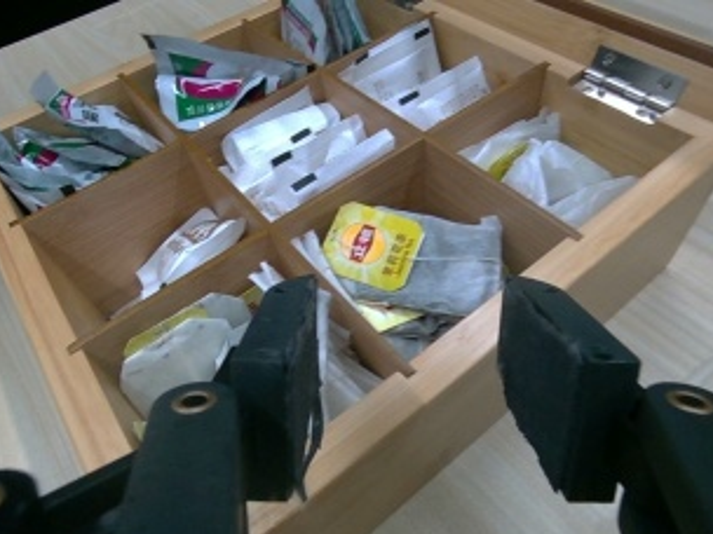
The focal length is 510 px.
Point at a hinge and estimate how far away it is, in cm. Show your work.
Position in the image: (622, 83)
Edge pixels: (593, 67), (674, 104)
Size in pixels = √((674 − 593)² + (104 − 67)²) = 89 px
Actual size ≈ 3.6 cm
Depth = focal length × actual size ÷ size in pixels = 510 × 3.6 ÷ 89 = 20.6 cm
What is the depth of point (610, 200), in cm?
18.7
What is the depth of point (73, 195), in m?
0.192
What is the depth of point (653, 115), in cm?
19.3
